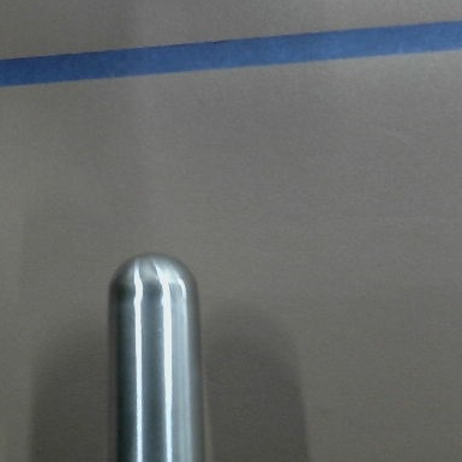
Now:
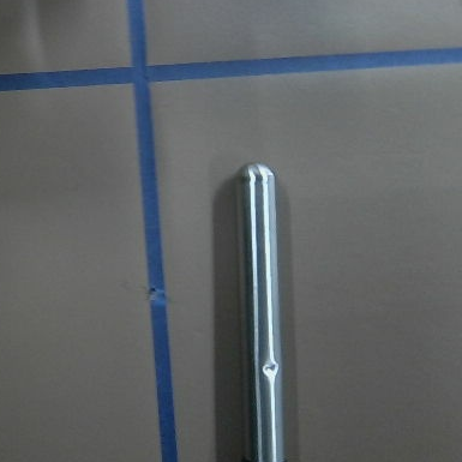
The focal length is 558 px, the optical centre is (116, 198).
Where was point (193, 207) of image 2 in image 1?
[21, 304]
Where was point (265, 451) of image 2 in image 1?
out of view
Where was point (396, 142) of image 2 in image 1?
[404, 193]
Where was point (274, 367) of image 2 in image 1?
out of view
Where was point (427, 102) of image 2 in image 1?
out of view
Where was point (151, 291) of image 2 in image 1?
out of view
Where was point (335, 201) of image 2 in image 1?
[282, 302]
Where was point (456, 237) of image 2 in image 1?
out of view
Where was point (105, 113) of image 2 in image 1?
out of view
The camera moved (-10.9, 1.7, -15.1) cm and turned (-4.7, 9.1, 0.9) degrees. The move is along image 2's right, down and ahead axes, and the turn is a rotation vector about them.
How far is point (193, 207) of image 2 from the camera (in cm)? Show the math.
Match in image 1: (21, 304)
Lens distortion: small
With the camera's turn undone = (21, 304) rotated by (4.7, -9.1, -0.9) degrees = (-70, 263)
Disparity in x = -70 − 193 = -263 px
Pixels from centre = -70 − 116 = -186 px
Depth = (focal length × move right − pixels from centre × move ahead) ÷ disparity = (558 × (-10.9) − (-186) × (-15.1)) ÷ (-263) = (-6082.2 − 2808.6) ÷ (-263) = -8890.8 ÷ (-263) = 33.8 cm
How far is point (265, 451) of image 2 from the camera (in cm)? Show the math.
Match in image 1: out of view, so can't triangulate
Estimated depth ≈ 32.7 cm
